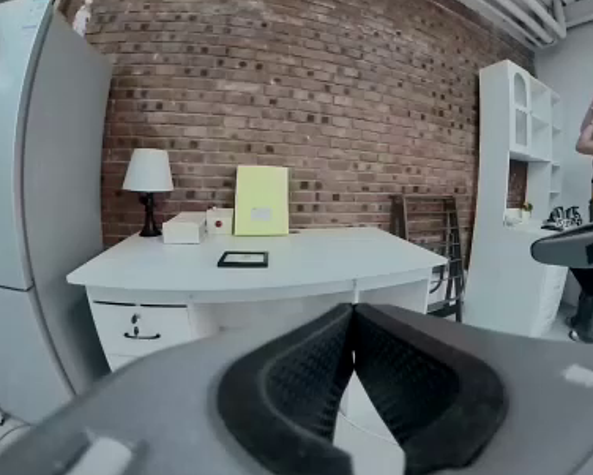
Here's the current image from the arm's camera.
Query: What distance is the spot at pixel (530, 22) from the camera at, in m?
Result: around 0.861 meters
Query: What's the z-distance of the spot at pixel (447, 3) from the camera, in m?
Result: around 1.002 meters
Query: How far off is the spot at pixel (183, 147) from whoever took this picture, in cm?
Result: around 105.9 centimeters
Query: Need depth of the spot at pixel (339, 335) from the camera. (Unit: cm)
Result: around 10.9 centimeters
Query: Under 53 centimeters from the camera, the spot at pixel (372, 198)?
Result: no
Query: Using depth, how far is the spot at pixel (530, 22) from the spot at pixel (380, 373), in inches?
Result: around 107.6 inches
